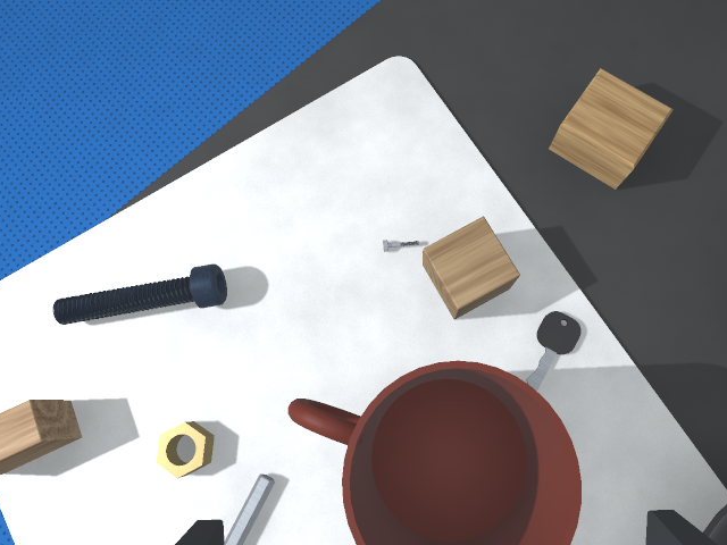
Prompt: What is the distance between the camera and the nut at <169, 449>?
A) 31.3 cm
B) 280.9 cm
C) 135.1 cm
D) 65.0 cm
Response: A) 31.3 cm

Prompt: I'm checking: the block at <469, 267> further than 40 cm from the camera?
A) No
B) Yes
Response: A) No

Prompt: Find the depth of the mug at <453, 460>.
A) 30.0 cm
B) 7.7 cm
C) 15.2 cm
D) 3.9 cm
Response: A) 30.0 cm

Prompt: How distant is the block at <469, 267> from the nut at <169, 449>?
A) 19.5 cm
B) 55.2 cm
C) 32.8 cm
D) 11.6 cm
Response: A) 19.5 cm

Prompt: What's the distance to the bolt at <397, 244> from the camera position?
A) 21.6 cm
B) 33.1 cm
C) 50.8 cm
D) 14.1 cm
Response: B) 33.1 cm

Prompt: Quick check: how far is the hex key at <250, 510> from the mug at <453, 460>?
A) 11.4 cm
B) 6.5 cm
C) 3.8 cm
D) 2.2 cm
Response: A) 11.4 cm

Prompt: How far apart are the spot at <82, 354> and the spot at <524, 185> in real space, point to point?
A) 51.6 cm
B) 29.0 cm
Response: B) 29.0 cm

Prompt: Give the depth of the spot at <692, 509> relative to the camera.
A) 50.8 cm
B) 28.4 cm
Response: B) 28.4 cm

